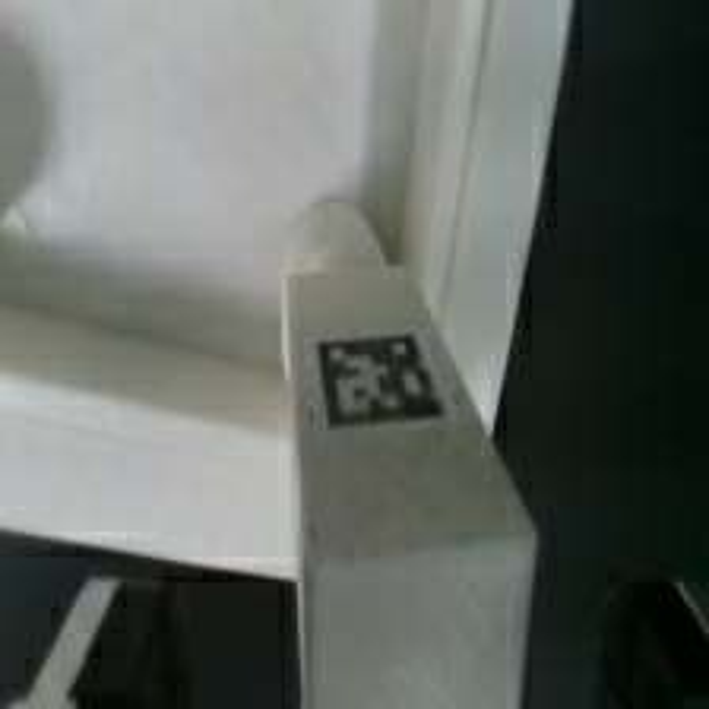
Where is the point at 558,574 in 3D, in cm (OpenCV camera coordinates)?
(8.0, 5.1, 20.2)

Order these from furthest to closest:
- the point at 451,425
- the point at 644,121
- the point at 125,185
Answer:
the point at 644,121, the point at 125,185, the point at 451,425

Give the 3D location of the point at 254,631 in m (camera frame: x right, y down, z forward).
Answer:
(-0.039, 0.059, 0.186)

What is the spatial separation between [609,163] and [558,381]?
0.149ft

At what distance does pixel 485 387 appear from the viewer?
14.5 centimetres

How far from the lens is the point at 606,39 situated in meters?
0.16

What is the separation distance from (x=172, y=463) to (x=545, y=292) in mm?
124

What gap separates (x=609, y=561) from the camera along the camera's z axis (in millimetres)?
205

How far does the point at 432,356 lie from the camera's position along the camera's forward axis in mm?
98

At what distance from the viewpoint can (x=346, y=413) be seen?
0.280 feet

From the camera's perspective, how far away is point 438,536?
6.8cm

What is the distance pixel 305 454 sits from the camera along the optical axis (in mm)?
78

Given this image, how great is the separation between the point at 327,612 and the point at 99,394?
91 mm

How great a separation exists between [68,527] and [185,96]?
73mm

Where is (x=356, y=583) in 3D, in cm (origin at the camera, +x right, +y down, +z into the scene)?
(0.0, 1.7, 6.5)

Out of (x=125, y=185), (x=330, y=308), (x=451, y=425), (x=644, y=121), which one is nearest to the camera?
(x=451, y=425)

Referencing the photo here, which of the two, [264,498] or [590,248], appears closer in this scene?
[264,498]

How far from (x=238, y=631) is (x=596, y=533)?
5.55 inches

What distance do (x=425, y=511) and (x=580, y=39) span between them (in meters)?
0.12

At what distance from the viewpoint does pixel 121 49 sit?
13.4cm

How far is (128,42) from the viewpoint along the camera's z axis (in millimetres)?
134

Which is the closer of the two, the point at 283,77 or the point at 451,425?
the point at 451,425
